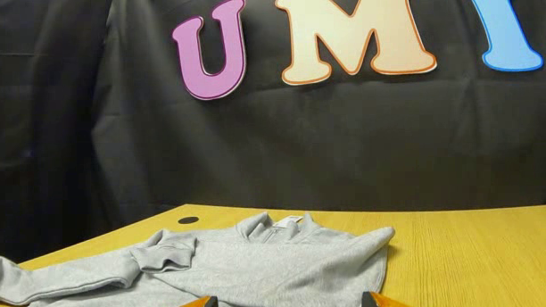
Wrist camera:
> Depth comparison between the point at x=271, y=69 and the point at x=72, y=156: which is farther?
the point at x=72, y=156
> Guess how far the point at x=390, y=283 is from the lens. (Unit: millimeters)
approx. 299mm
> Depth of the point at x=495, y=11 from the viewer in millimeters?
approx. 418mm
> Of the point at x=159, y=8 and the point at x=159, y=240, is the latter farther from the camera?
no
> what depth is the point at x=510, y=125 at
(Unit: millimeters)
approx. 446mm
